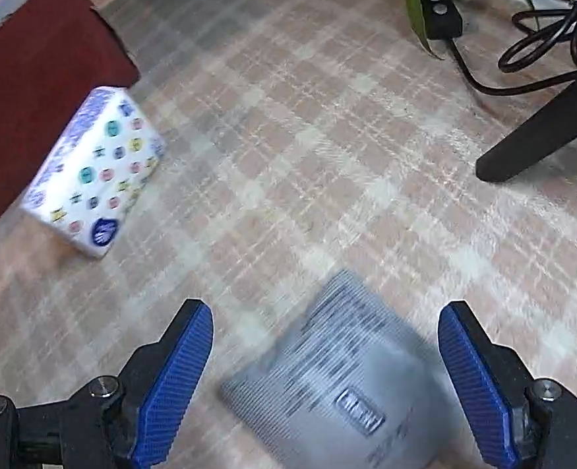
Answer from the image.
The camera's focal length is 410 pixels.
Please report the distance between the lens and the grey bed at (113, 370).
I don't see a grey bed.
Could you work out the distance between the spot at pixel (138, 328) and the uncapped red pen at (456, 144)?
This photo doesn't show any uncapped red pen.
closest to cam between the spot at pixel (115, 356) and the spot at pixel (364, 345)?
The spot at pixel (364, 345).
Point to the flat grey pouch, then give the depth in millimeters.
(359, 406), 133 mm
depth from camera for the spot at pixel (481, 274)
Approx. 142 mm.
